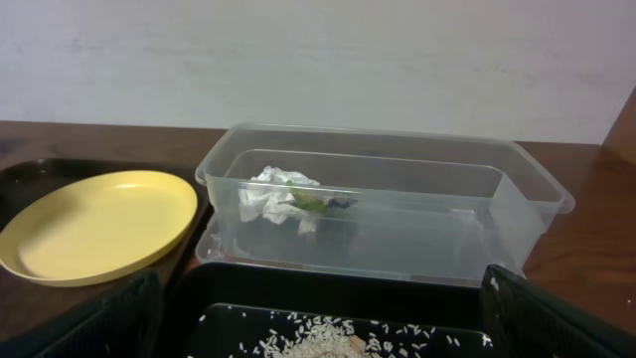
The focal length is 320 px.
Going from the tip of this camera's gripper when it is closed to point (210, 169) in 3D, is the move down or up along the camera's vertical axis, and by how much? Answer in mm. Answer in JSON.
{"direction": "up", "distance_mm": 42}

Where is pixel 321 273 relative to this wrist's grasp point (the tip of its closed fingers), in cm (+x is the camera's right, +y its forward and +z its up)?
(0.5, 17.1, -4.5)

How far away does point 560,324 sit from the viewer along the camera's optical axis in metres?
0.062

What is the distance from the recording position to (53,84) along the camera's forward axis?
576 mm

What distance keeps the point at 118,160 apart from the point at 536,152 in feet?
2.262

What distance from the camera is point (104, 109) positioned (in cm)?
59.7

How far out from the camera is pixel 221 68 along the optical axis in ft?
1.815

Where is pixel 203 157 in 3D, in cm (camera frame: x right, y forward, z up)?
(-17.8, 51.2, 3.2)

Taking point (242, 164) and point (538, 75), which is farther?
point (538, 75)

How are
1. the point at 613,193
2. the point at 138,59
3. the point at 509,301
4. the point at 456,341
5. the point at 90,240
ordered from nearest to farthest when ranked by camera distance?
the point at 509,301 < the point at 456,341 < the point at 90,240 < the point at 613,193 < the point at 138,59

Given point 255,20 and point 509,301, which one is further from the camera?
point 255,20

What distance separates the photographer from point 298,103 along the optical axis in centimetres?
58.2

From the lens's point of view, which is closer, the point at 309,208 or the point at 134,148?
the point at 309,208

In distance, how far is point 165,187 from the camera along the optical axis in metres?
0.420

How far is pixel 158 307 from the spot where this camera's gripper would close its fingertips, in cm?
4.6

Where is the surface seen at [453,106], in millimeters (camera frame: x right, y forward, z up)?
(250, 579, 127)

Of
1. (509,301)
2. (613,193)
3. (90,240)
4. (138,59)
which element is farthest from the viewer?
(138,59)

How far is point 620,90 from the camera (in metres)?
0.560

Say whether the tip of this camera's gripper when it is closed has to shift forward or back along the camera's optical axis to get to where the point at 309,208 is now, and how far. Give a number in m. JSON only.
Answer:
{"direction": "forward", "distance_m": 0.187}

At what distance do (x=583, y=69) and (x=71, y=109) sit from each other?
3.015 ft

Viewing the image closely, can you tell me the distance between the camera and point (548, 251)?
0.352 m

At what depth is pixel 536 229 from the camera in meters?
0.267

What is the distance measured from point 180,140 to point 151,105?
98mm

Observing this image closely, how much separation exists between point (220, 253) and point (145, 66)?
40.4 cm

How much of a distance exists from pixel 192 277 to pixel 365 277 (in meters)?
0.139

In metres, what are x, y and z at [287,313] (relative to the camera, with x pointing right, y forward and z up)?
(-0.023, 0.271, -0.115)

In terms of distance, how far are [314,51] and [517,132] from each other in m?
0.406
